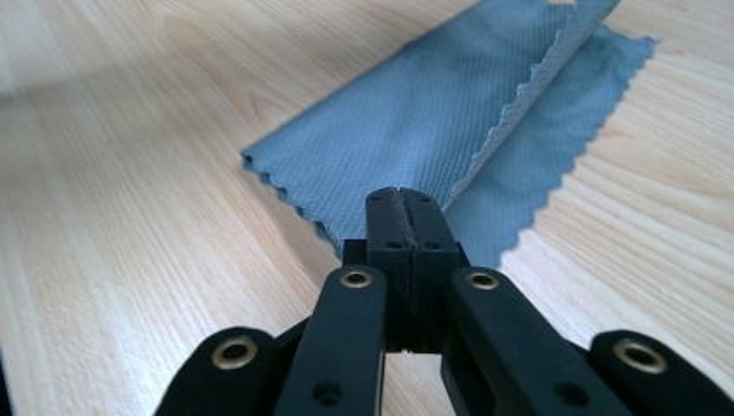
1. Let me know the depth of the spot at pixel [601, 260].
14.7 centimeters
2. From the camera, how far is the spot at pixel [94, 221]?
16.5 centimeters
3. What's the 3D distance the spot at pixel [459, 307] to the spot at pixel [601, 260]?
11.1 centimeters
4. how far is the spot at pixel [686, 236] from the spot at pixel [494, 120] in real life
9.6 centimeters
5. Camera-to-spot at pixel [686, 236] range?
15.2 centimeters
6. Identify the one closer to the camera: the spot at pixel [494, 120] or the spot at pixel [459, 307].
the spot at pixel [459, 307]
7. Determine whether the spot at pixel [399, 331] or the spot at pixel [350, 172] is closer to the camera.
the spot at pixel [399, 331]
